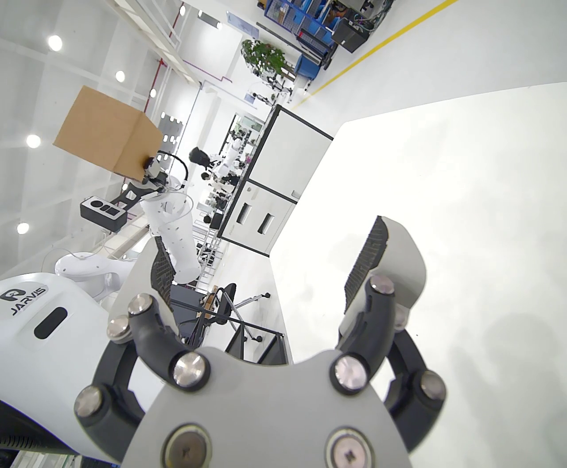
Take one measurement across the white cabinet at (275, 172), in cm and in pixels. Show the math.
Physical size ≈ 71.6 cm
Opposite edges: (236, 244), (305, 120)
Size in the image = sqrt((305 - 236)^2 + (244 - 120)^2) = 142 px
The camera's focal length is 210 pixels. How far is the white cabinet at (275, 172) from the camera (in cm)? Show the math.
Distance = focal length * physical size / size in the image = 210 * 71.6 / 142 = 105.9 cm
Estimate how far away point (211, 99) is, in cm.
541.6
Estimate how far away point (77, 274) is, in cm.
49.7
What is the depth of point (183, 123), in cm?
553.5
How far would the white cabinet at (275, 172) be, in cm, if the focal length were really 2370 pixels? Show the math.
Distance = focal length * physical size / size in the image = 2370 * 71.6 / 142 = 1195.0 cm
